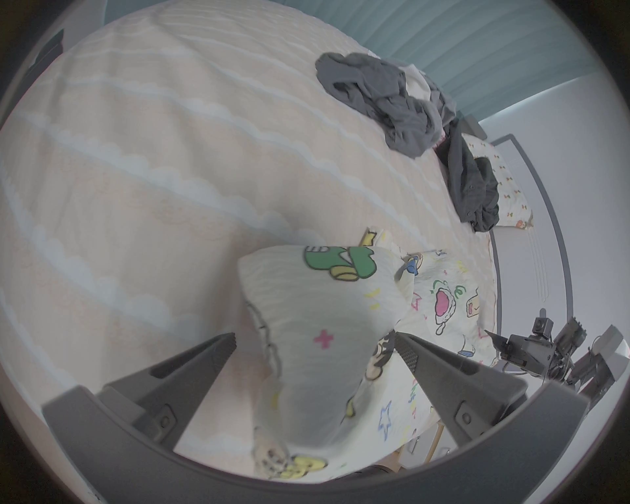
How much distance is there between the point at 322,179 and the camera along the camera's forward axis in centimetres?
14.3

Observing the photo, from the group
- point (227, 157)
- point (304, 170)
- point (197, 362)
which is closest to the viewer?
point (197, 362)

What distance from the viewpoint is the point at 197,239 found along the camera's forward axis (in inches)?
3.47

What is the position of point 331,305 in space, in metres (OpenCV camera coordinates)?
(0.008, 0.024, 0.075)

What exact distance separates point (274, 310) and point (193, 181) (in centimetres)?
9.5

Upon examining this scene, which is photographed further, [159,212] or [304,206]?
[304,206]

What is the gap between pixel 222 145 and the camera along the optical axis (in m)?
0.104

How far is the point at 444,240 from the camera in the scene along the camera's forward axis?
26.4 cm

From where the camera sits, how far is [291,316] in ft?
0.238

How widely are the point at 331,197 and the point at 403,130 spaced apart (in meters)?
0.192

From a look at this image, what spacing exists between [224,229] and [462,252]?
0.455 metres

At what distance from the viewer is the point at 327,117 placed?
17.0 centimetres

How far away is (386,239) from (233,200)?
0.432 ft

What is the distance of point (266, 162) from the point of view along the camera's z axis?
12.0cm

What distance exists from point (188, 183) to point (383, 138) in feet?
0.886

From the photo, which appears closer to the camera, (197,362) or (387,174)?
(197,362)

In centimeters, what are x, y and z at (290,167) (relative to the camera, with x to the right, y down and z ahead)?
(-1.9, -6.9, 12.9)

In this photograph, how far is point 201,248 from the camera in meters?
0.089

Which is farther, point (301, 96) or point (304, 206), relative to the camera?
point (301, 96)

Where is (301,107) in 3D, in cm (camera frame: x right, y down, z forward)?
(-1.4, -15.9, 15.2)

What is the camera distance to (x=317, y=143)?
0.150 m

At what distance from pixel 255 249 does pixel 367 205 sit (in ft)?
0.390

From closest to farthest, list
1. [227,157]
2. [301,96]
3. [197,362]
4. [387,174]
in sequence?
[197,362] < [227,157] < [301,96] < [387,174]
